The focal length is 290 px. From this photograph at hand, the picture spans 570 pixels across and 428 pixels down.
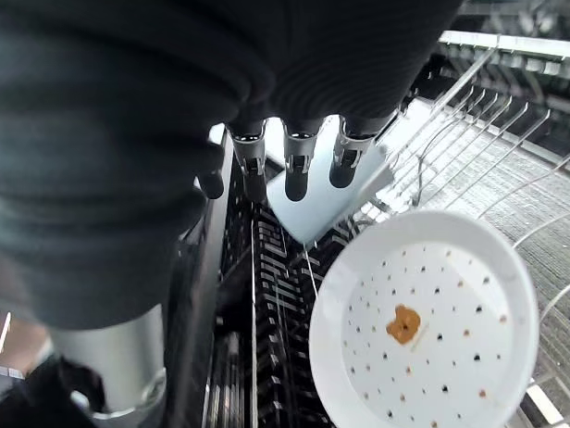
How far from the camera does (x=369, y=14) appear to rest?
5.9cm

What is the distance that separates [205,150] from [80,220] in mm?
28

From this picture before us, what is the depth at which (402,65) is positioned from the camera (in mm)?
74

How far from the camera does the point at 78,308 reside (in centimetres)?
6.0

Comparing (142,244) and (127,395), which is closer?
(142,244)

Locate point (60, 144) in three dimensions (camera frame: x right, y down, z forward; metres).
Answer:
(-0.035, -0.011, 0.044)

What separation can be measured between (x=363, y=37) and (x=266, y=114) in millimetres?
32

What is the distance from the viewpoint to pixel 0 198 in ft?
0.156

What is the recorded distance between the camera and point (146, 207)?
5.8cm

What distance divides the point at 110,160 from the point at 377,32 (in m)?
0.058

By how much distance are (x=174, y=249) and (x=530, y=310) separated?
0.554 ft

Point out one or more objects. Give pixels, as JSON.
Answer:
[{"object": "white plate", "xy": [429, 334]}]

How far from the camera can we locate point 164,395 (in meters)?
0.098

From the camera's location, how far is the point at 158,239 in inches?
2.51

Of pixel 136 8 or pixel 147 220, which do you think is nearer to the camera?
pixel 136 8

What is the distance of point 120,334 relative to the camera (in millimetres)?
70

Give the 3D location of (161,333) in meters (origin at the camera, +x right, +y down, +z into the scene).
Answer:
(-0.038, 0.037, 0.085)
